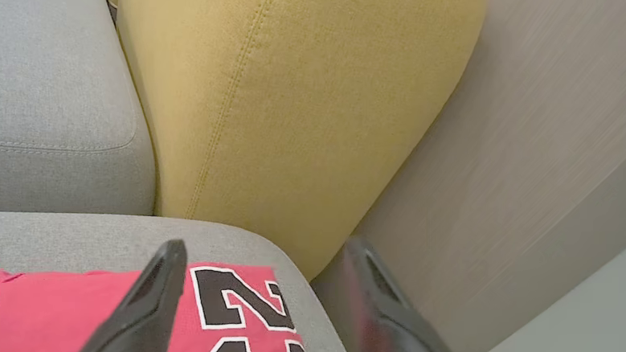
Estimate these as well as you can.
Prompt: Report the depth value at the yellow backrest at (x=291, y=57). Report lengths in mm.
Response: 393

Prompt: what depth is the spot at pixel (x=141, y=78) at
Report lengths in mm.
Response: 676

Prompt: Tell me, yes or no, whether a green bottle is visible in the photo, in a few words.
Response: No, there's no green bottle.

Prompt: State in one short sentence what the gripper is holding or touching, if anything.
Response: The gripper does not appear to be holding anything.

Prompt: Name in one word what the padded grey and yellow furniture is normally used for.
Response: Sitting

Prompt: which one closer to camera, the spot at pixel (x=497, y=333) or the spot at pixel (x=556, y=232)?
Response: spot at pixel (x=556, y=232)

